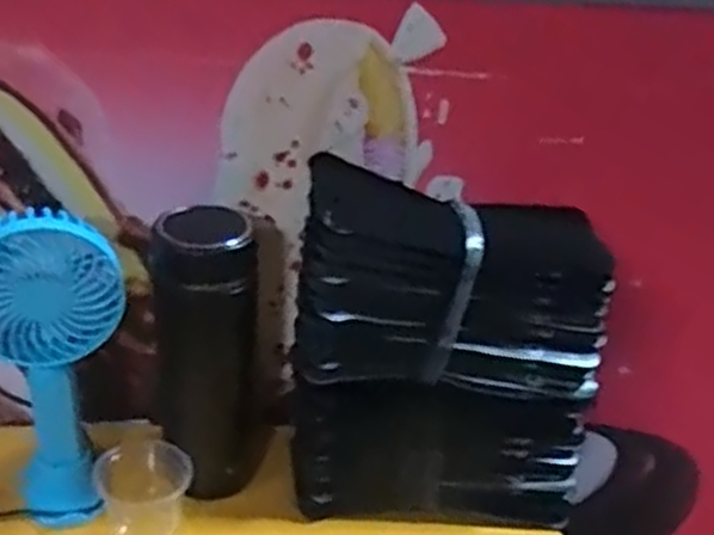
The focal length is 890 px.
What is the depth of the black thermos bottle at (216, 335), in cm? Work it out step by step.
Opposite edges: (198, 205), (218, 498)
Real span ≈ 20.6 cm
Span in the image = √((218 − 198)² + (498 − 205)²) = 294 px
Distance = focal length × real span ÷ span in the image = 890 × 20.6 ÷ 294 = 62.4 cm
